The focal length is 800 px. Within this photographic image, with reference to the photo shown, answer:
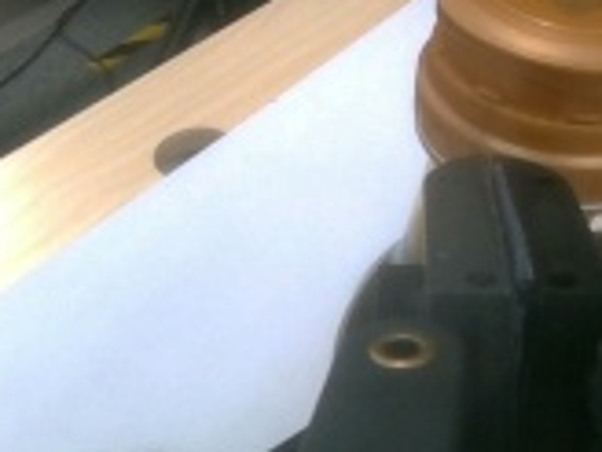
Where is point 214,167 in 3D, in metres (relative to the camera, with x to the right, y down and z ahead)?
(-0.046, -0.033, 0.447)

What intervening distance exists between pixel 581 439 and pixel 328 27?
1.757 feet

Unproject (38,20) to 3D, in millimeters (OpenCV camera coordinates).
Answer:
(-573, -457, 1829)

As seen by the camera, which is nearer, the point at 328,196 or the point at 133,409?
the point at 133,409

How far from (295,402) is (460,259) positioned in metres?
0.269

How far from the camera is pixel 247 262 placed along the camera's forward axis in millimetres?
398

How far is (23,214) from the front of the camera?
17.83 inches

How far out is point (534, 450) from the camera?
81mm

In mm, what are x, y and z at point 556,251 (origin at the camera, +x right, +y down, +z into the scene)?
(27, 3, 82)

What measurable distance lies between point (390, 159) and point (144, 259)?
144 mm

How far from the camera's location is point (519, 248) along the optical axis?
8.4 cm

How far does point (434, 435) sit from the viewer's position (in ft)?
0.200

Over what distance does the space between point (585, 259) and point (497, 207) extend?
14mm

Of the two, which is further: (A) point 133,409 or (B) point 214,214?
(B) point 214,214

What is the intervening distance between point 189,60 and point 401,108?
0.162 meters

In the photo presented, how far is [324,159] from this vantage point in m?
0.450

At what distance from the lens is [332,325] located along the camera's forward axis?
0.368m

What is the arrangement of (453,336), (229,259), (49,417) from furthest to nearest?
(229,259)
(49,417)
(453,336)

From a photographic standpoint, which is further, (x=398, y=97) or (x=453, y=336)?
(x=398, y=97)

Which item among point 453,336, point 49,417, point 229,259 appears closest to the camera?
point 453,336

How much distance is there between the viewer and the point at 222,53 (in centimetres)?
56.2

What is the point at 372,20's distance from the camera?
59.2cm

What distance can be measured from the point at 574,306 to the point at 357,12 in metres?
0.553
